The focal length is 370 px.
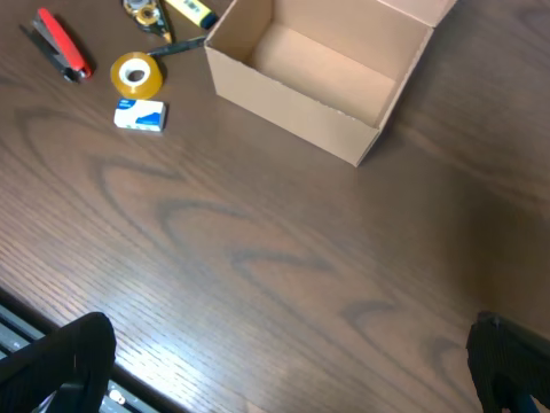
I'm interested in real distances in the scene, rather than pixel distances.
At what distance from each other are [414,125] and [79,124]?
40.2 cm

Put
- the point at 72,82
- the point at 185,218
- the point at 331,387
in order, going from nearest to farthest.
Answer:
the point at 331,387
the point at 185,218
the point at 72,82

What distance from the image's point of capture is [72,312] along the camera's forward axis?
15.55 inches

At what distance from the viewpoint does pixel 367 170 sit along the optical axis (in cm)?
43.6

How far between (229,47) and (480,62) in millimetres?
325

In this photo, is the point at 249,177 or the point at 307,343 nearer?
the point at 307,343

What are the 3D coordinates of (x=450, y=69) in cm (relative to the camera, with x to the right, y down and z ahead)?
(22.8, -17.7, 47.1)

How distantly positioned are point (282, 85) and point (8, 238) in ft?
1.112

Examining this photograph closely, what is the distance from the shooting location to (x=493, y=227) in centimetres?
42.3

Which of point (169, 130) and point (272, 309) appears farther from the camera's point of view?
point (169, 130)

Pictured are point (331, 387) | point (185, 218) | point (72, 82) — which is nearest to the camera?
point (331, 387)

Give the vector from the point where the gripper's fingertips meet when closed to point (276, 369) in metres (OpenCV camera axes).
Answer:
(0.000, 0.135, 0.290)

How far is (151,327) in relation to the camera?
393 mm

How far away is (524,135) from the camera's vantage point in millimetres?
451

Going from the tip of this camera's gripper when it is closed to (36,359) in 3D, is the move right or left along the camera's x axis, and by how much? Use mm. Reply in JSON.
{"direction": "left", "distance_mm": 49}

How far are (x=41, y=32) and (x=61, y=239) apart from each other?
0.253 m

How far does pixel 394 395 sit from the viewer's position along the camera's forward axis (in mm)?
381

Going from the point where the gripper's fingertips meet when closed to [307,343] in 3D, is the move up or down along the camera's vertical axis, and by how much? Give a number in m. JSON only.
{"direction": "down", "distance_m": 0.110}

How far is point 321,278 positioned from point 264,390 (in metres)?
0.129

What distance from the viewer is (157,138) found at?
44.1 centimetres

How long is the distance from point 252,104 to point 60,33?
247 millimetres

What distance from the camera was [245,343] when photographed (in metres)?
0.390

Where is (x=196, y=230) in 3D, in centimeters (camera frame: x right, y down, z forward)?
(-8.7, 2.6, 41.7)

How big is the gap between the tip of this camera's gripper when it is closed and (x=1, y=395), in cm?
5.8

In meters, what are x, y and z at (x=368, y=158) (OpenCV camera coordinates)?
(0.112, -0.057, 0.440)

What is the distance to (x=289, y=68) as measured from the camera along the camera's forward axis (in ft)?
1.522

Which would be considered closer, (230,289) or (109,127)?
(230,289)
